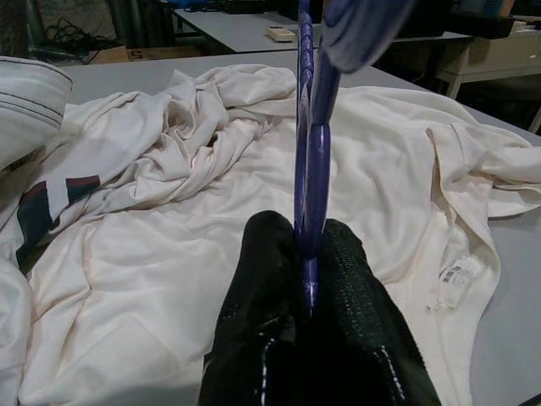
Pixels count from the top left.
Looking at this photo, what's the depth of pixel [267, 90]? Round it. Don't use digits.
Thirty-six centimetres

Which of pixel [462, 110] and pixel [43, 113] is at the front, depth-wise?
Pixel [43, 113]

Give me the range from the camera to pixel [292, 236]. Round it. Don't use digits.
Eight centimetres

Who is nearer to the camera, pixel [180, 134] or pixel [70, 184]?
Pixel [70, 184]

